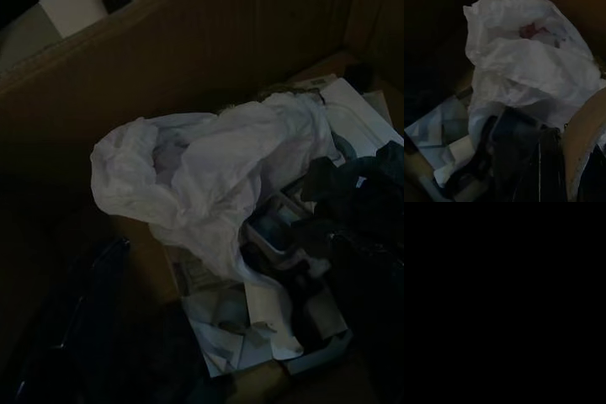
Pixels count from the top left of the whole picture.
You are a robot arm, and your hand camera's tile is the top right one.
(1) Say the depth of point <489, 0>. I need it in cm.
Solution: 29.0 centimetres.
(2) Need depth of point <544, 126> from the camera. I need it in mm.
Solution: 305 millimetres.
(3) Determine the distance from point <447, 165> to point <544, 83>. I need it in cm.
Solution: 17.1 centimetres.
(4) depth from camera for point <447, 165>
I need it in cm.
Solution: 36.6 centimetres.
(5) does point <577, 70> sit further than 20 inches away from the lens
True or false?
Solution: False.
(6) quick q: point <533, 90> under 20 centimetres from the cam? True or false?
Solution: False.
